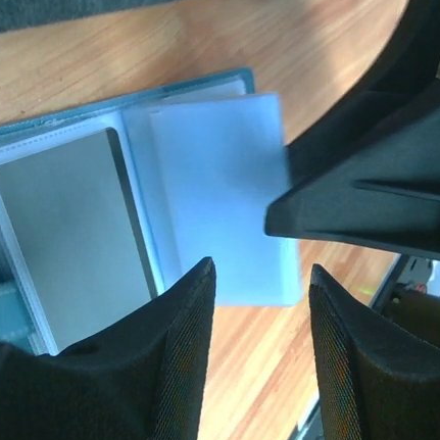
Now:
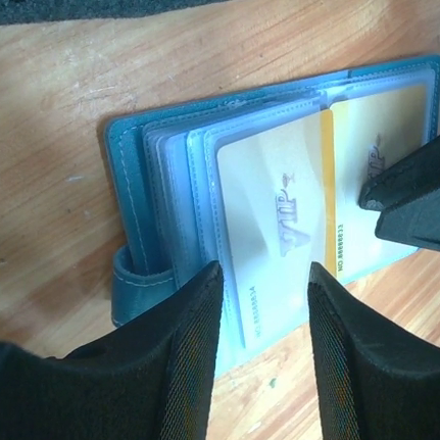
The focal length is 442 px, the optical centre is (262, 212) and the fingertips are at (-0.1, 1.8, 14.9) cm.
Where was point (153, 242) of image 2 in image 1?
out of view
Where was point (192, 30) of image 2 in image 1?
out of view
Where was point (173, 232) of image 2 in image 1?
[9, 243]
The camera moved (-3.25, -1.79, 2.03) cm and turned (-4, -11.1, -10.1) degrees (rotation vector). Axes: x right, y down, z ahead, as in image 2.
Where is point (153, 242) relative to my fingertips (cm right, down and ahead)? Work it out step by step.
Same point in image 1: out of view, so can't triangulate
Depth by eye ≈ 14.3 cm
Right of the camera = (x - centre x) * depth / focal length = (153 - 262) * 14.3 / 442 = -3.5 cm
Down from the camera = (y - centre y) * depth / focal length = (242 - 212) * 14.3 / 442 = 1.0 cm
Offset = (right, down, depth) - fingertips = (-3.5, 1.0, 14.3) - (-0.1, 1.8, 14.9) = (-3.4, -0.8, -0.6) cm
Between the fingers? maybe
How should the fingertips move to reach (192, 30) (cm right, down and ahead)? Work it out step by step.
Same point in image 1: out of view, so can't triangulate
Depth by eye ≈ 13.5 cm
Right of the camera = (x - centre x) * depth / focal length = (192 - 262) * 13.5 / 442 = -2.1 cm
Down from the camera = (y - centre y) * depth / focal length = (30 - 212) * 13.5 / 442 = -5.6 cm
Offset = (right, down, depth) - fingertips = (-2.1, -5.6, 13.5) - (-0.1, 1.8, 14.9) = (-2.0, -7.4, -1.4) cm
Between the fingers? no
